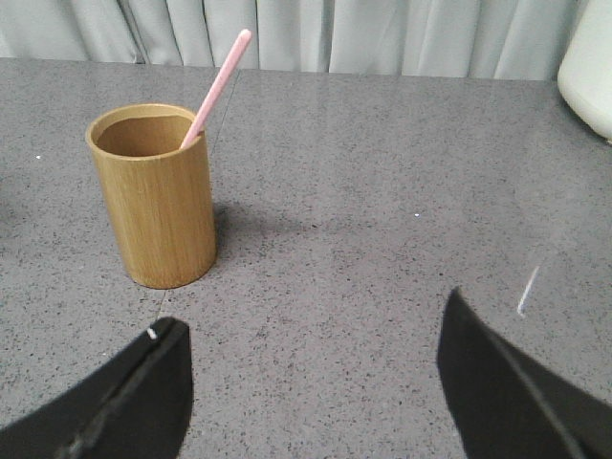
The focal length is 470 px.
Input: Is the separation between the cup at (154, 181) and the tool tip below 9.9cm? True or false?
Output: false
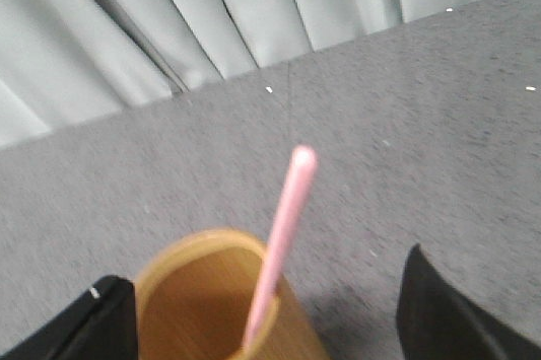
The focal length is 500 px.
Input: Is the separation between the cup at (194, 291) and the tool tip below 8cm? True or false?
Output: false
